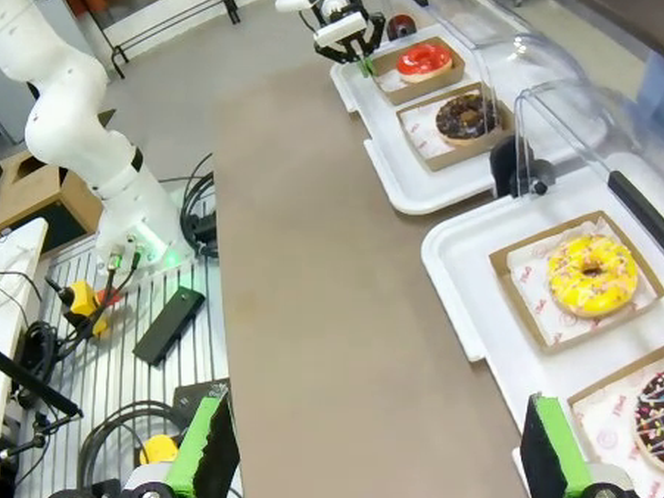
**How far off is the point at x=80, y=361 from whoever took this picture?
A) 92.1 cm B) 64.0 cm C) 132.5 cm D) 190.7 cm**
A) 92.1 cm

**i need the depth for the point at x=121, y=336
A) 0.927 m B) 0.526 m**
A) 0.927 m

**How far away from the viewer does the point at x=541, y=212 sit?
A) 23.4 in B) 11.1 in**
A) 23.4 in

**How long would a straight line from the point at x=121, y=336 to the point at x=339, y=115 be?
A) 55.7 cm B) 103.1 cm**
A) 55.7 cm

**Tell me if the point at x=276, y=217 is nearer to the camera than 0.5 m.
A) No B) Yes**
A) No

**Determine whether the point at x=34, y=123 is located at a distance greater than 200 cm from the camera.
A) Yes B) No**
B) No

